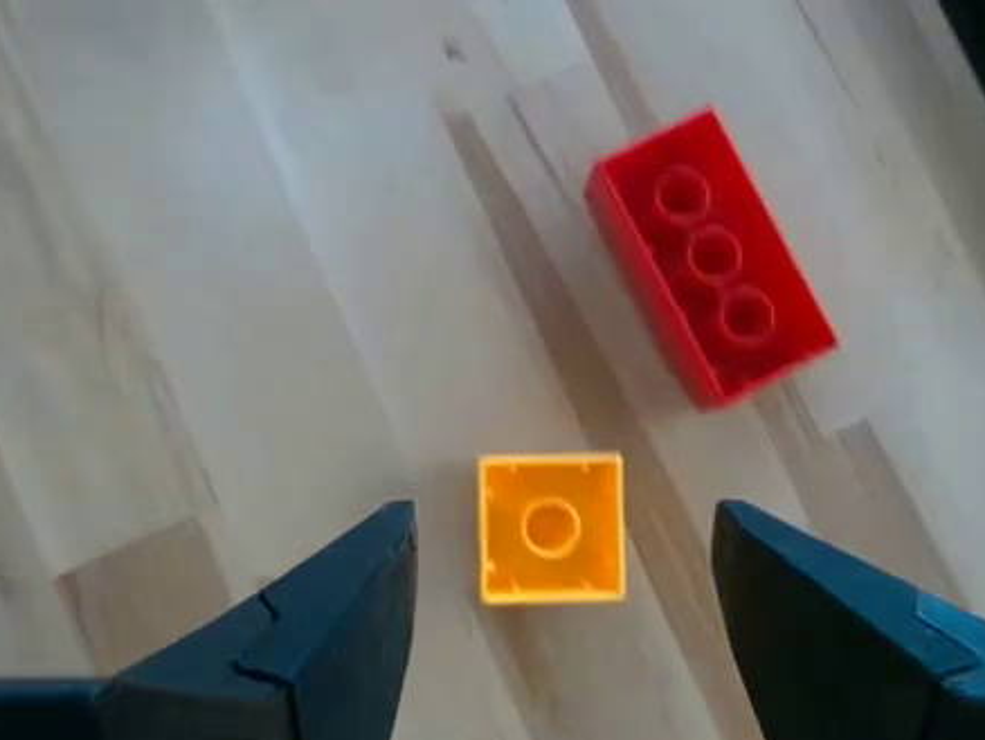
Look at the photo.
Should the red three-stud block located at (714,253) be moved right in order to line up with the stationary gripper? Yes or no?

No.

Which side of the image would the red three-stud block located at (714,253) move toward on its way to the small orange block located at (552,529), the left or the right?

Left.

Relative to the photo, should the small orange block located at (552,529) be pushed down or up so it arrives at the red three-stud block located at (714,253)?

Up.

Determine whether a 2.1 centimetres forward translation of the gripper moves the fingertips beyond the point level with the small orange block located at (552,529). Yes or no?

No.

